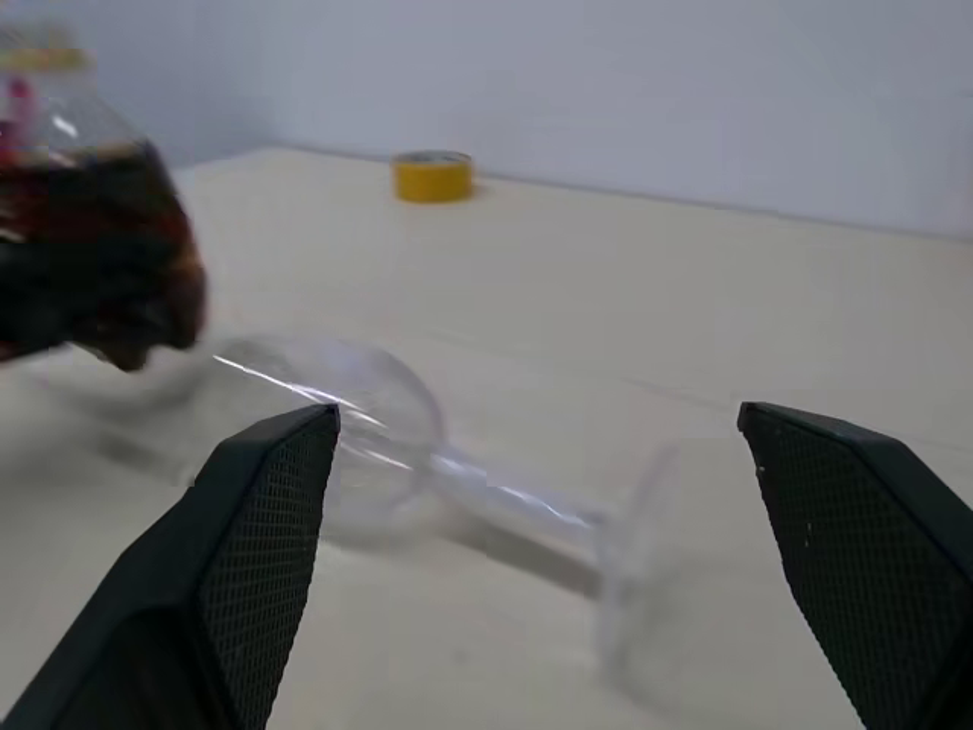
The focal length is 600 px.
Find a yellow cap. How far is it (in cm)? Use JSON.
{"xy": [434, 175], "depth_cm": 63.8}
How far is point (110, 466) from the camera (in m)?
0.274
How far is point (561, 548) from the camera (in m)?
0.235
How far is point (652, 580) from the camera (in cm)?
22.0
